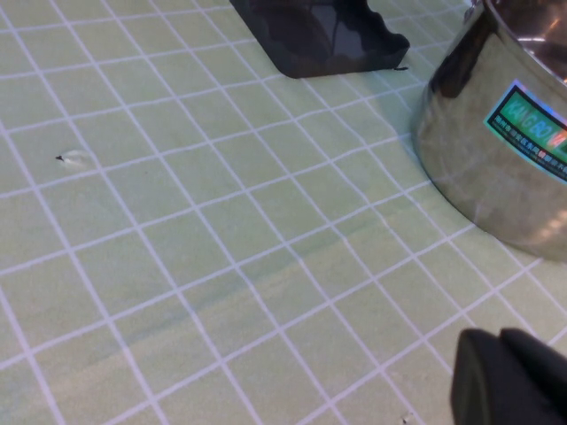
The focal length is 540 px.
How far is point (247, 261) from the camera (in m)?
0.326
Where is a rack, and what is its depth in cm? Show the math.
Position in the image: (320, 35)
Edge pixels: (256, 39), (407, 39)
Size in pixels = 407 - 256 = 151 px
Real size ~ 14.5 cm
Depth = focal length * real size / size in pixels = 540 * 14.5 / 151 = 51.9 cm
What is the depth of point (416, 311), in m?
0.343
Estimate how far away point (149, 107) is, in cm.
37.7
